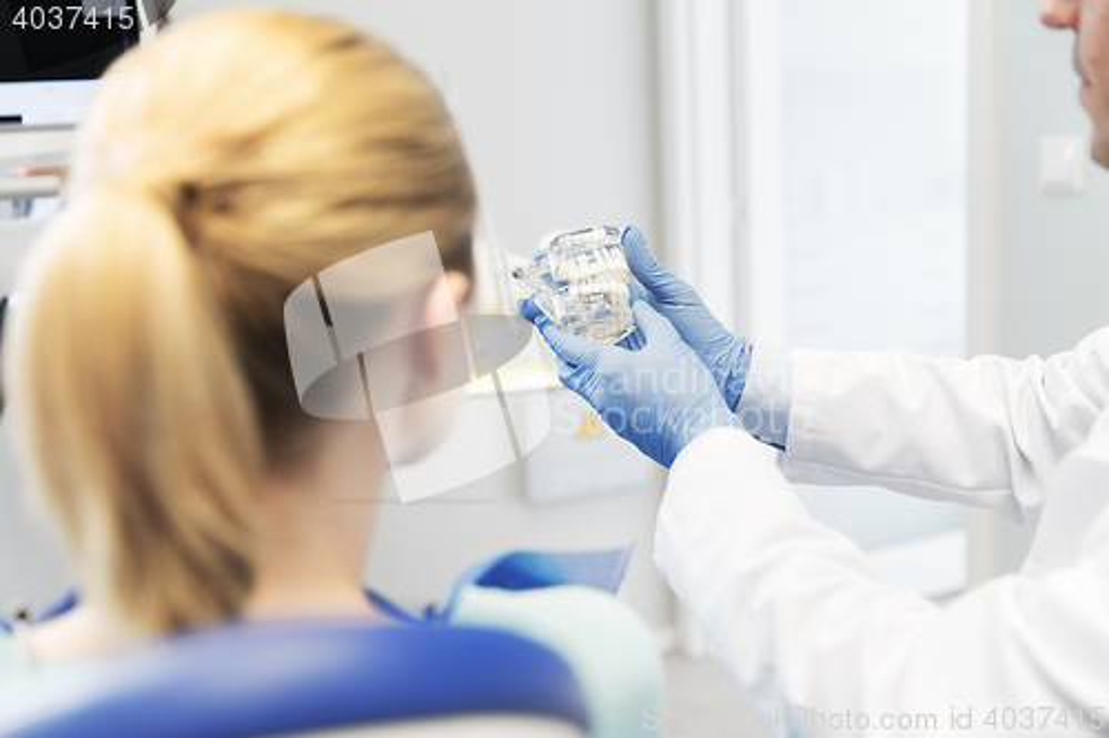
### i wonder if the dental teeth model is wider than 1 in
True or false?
true

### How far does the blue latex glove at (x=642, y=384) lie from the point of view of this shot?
36.3 in

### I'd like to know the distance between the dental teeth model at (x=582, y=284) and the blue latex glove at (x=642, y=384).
3.2 in

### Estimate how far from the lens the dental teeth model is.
37.1 in

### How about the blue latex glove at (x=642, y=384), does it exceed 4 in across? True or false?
false

